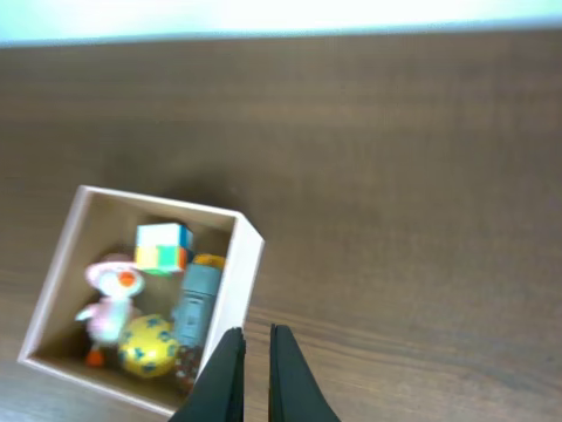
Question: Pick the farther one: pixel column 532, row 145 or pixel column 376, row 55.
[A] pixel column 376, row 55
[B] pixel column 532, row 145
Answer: A

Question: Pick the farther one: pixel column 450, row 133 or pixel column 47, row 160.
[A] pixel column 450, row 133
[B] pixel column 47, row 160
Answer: B

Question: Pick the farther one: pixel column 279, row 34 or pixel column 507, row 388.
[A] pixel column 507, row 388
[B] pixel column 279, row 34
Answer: B

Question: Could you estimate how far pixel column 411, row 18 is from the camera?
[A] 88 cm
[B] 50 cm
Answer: B

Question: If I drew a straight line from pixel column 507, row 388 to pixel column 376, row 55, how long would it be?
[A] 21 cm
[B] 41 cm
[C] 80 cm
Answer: B

